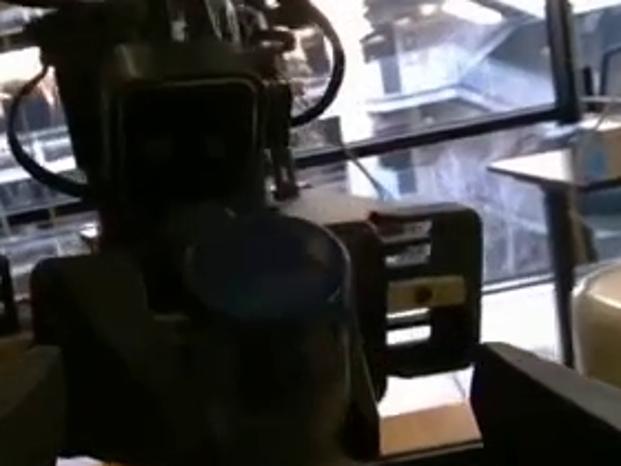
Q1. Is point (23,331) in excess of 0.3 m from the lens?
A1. no

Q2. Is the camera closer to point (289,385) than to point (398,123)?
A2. yes

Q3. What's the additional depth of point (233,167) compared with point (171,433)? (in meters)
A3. 0.079 m

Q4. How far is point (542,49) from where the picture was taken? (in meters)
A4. 3.458 m

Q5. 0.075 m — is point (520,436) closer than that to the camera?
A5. no

